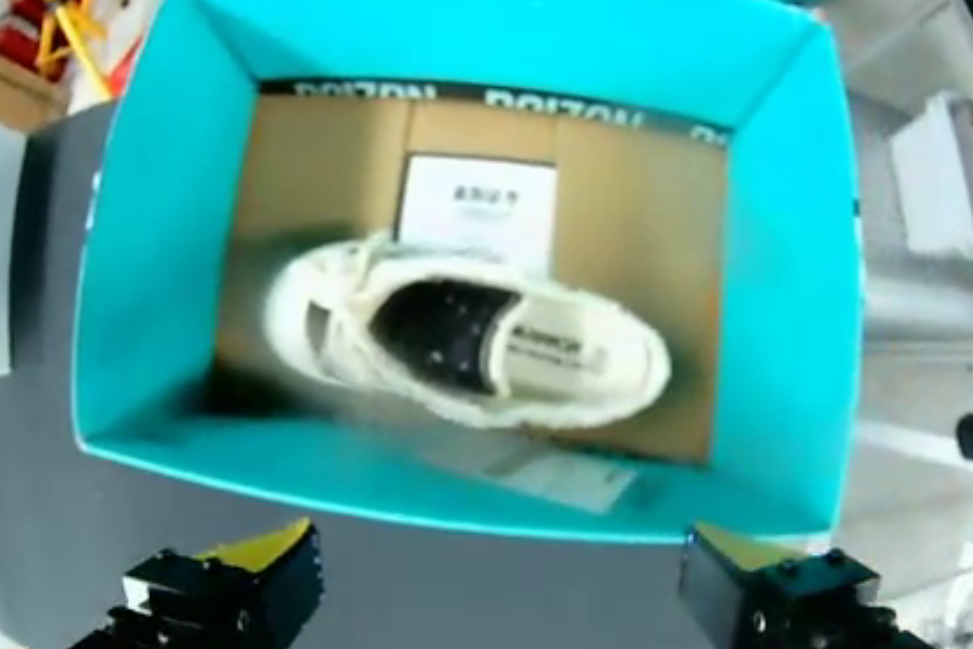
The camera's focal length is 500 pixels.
> Width across the shoe, please. (Unit: millimeters) Answer in JSON.
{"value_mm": 81}
> Tell me how far into the scene the shoe sits, measured from the camera. (Unit: millimeters) Answer in JSON.
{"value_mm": 283}
